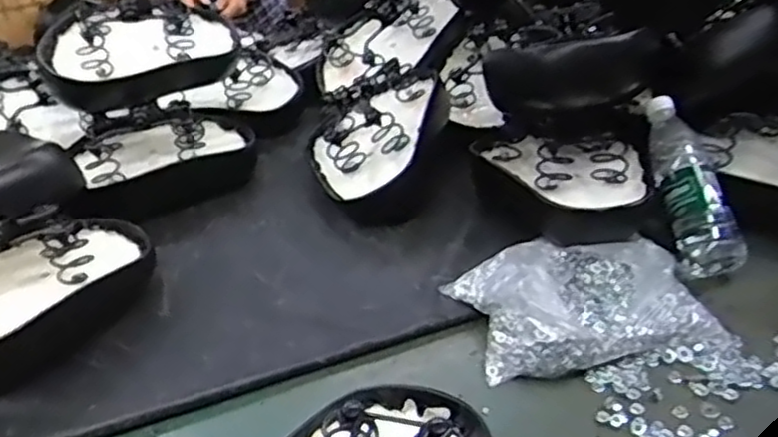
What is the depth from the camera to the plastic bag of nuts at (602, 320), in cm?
77.9
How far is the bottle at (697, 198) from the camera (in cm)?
87.8
